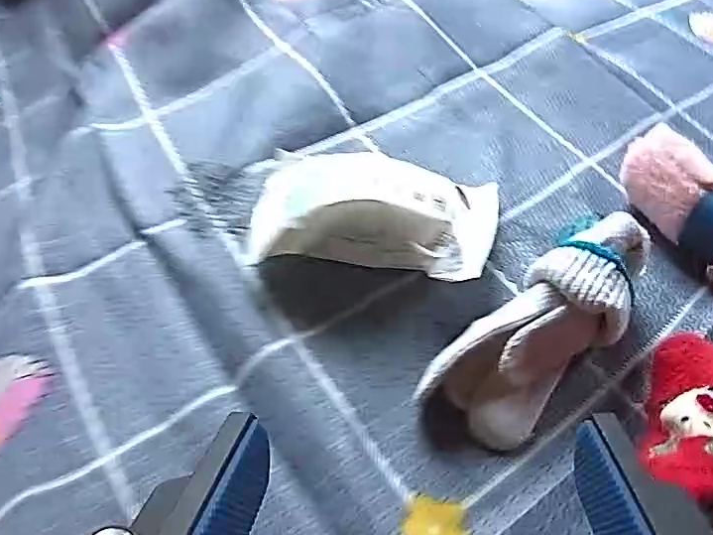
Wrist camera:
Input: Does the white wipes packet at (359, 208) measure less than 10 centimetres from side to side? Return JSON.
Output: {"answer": true}
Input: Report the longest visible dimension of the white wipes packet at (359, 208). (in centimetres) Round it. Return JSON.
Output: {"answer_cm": 12}
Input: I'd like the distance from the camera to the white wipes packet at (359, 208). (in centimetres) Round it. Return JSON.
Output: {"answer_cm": 28}
